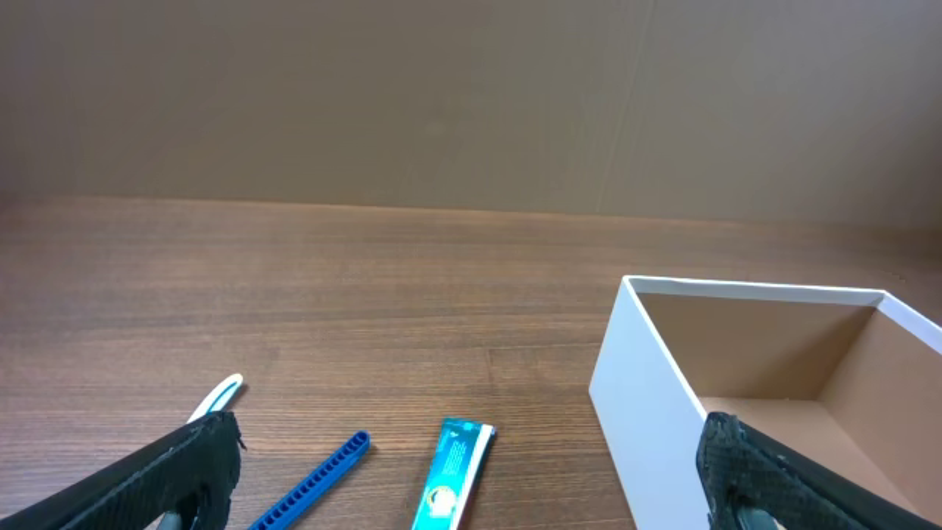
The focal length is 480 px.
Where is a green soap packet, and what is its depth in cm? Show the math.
Position in the image: (465, 436)
Opposite edges: (430, 471), (474, 484)
Apparent span = sqrt((474 - 430)^2 + (484 - 471)^2) = 46 px
Actual span: about 2.6 cm
Depth = focal length * actual span / apparent span = 480 * 2.6 / 46 = 27.1 cm
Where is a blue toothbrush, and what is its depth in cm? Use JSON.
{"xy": [339, 464], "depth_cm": 27.1}
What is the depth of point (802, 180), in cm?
65.1
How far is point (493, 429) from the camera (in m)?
0.310
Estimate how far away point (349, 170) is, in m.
0.580
